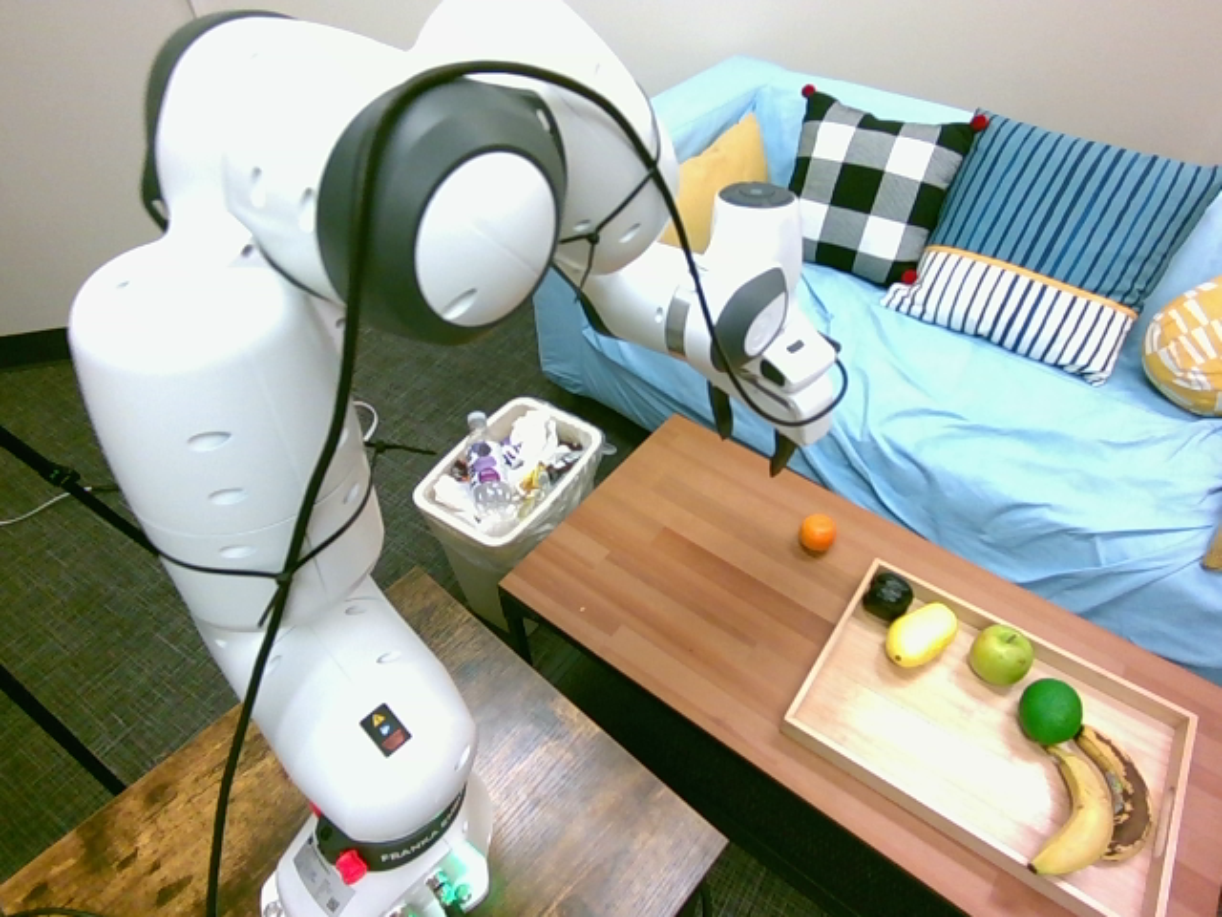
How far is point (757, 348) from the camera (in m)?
0.686
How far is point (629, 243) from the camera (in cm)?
47.9
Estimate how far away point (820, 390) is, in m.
0.768
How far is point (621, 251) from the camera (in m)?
0.484
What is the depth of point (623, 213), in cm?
45.3
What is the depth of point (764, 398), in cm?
82.1
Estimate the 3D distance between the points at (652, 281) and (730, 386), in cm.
22.7
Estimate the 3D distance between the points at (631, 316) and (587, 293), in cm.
4.6
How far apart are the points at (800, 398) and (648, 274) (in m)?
0.204
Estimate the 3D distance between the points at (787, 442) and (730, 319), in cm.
25.1
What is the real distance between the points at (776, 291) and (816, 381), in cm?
13.5
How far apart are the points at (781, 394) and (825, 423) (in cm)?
5.5
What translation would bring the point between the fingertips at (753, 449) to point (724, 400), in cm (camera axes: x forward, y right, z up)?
-2.5, -3.9, 5.9
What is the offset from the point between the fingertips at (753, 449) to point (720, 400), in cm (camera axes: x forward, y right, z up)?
-2.1, -4.3, 6.0
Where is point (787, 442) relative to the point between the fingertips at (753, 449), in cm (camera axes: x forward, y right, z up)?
-8.1, 2.4, 0.8
